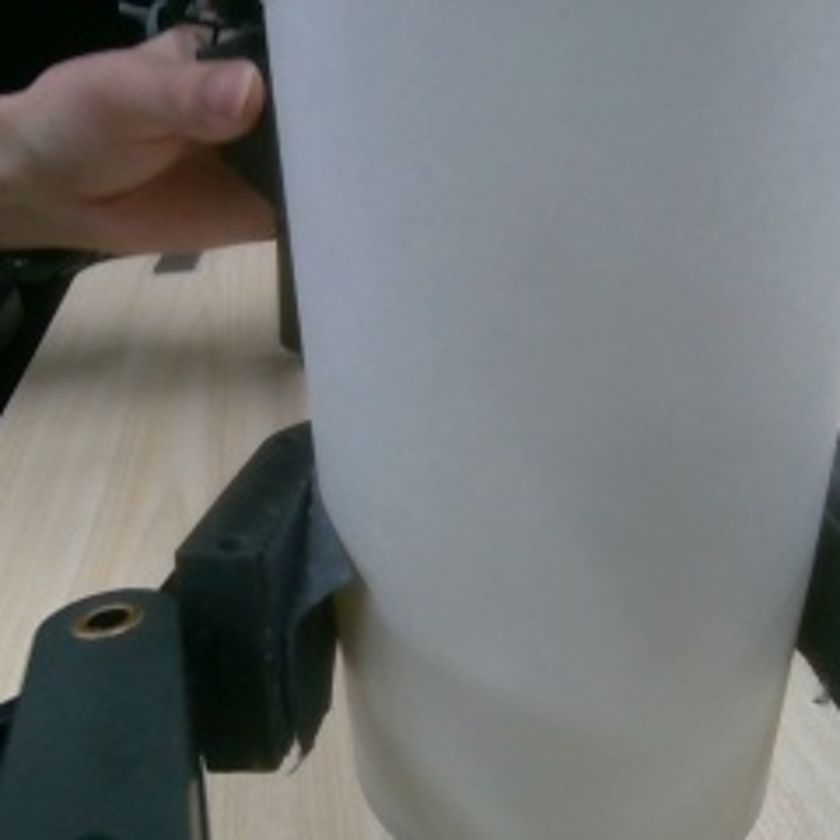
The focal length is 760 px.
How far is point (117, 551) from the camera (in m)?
0.21
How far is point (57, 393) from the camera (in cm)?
28.7
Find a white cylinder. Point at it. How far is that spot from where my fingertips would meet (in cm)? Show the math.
Where the fingertips would meet: at (549, 464), depth ≈ 11.2 cm
White cylinder: at (586, 169), depth ≈ 4.8 cm
Ahead = object depth - fingertip depth = 4.8 - 11.2 = -6.4 cm
Right of the fingertips ≈ -0.3 cm
Down from the fingertips ≈ -2.2 cm
Total distance = √(ahead² + right² + down²) = √((-6.4)² + (-0.3)² + (-2.2)²) = 6.8 cm
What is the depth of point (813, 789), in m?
0.15
